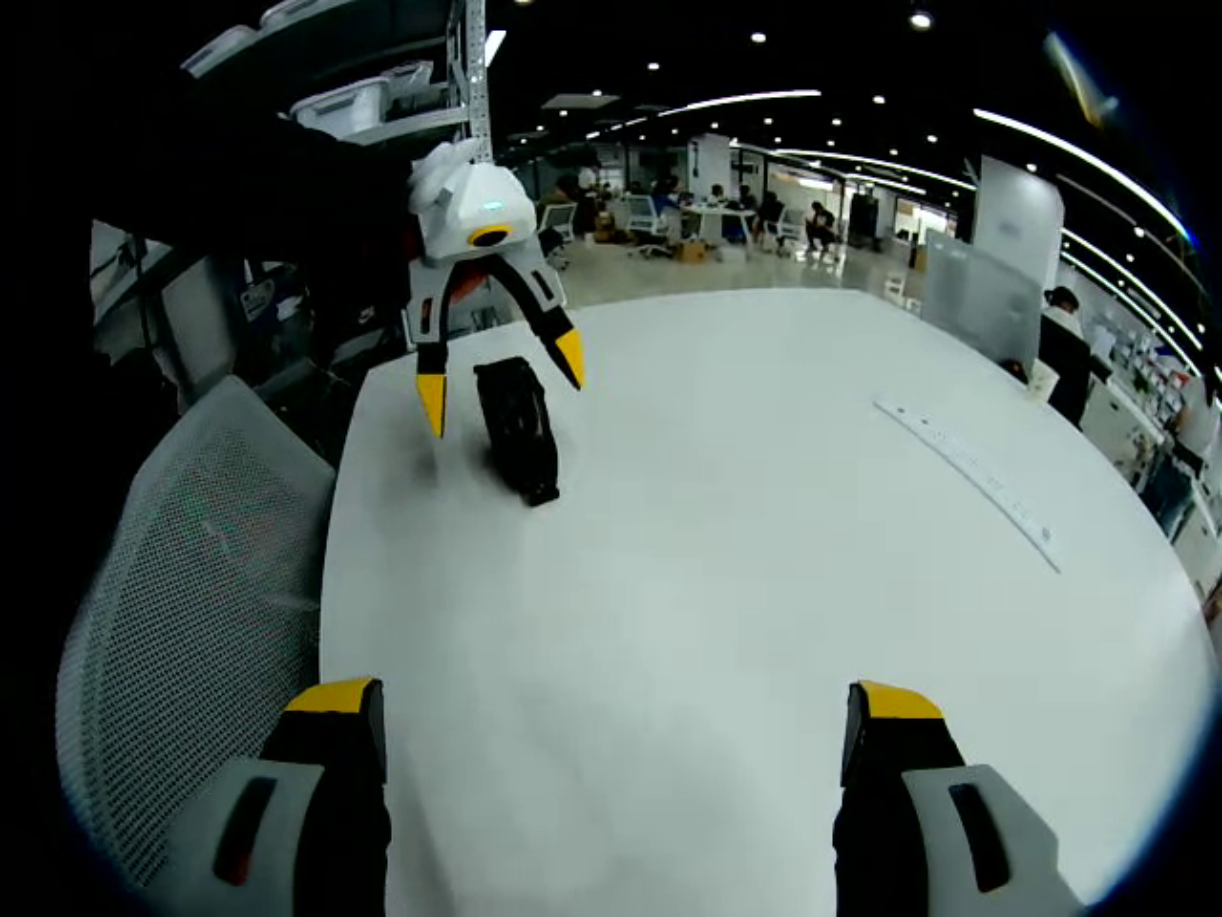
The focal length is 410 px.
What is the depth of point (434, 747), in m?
0.16
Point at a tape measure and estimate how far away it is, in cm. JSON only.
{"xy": [514, 426], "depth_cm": 27.9}
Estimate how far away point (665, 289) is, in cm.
325.0
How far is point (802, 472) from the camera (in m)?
0.32
